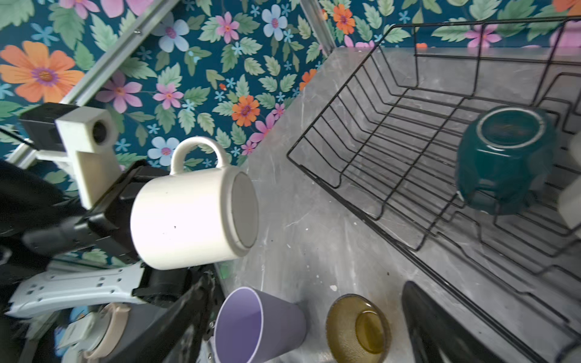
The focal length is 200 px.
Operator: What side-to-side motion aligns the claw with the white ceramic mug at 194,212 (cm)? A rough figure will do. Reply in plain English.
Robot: Probably 8 cm left.
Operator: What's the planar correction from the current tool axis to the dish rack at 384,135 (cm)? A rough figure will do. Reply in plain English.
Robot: You'd move 18 cm right and 4 cm down.
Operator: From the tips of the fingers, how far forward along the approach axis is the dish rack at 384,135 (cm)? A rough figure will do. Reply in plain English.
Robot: 37 cm forward.
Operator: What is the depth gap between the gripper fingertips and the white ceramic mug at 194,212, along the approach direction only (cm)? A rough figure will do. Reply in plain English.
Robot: Estimated 7 cm.
